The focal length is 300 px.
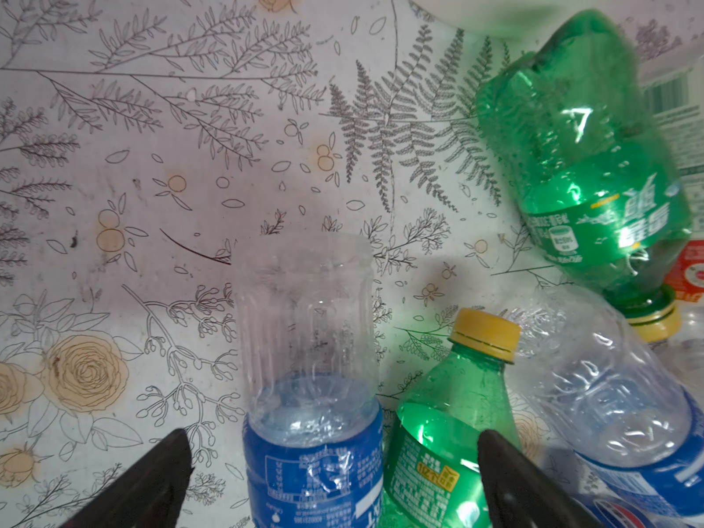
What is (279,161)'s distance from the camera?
16.1 centimetres

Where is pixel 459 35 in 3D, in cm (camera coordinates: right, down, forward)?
(6.2, -12.4, 18.2)

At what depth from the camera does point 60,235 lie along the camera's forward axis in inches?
5.47

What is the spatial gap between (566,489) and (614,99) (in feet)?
0.76

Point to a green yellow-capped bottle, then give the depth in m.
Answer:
[452, 434], 0.135 m

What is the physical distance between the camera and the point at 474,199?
0.19 m

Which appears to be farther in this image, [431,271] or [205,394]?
[431,271]

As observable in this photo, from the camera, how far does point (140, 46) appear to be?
14.5cm

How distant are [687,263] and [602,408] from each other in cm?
8.6

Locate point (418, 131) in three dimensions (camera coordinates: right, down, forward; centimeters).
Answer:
(3.8, -7.2, 17.8)

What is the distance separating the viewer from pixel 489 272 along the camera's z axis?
0.19 metres

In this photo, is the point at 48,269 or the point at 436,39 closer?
the point at 48,269

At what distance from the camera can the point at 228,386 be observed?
0.16m

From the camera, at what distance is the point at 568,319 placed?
158 millimetres

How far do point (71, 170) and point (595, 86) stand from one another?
243 millimetres

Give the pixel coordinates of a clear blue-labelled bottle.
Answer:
(309,411)

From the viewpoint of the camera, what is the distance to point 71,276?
140mm

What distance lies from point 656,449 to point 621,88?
0.516 feet
